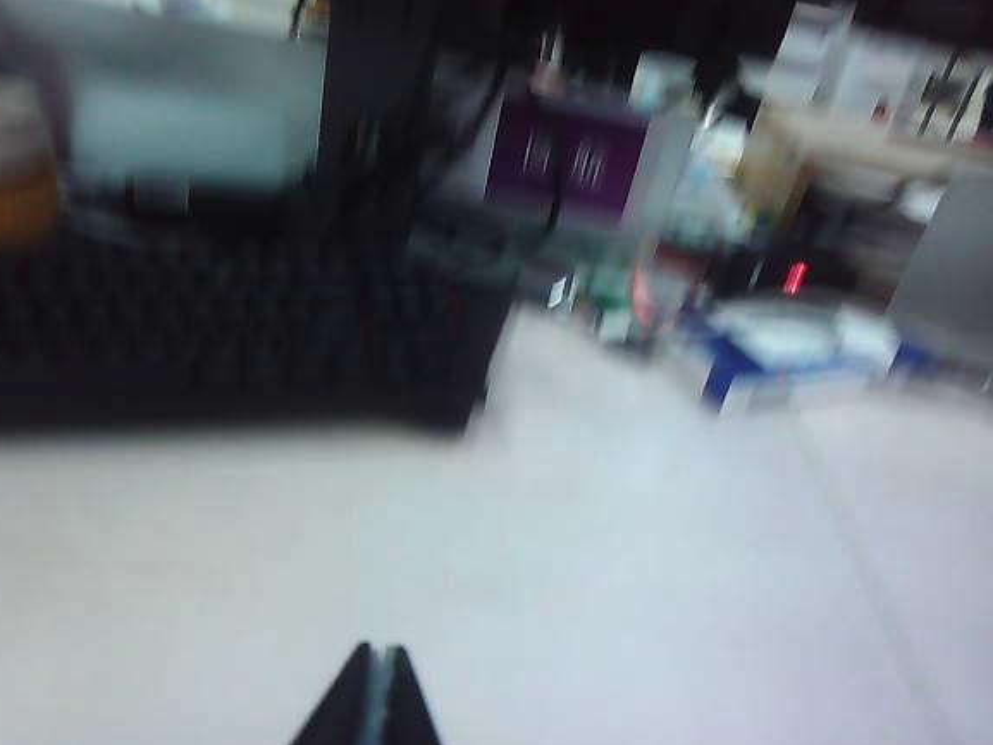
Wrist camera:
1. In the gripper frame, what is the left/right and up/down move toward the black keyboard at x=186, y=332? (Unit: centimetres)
left by 14.8 centimetres; down by 13.1 centimetres
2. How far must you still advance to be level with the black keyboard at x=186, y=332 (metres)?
0.326 metres
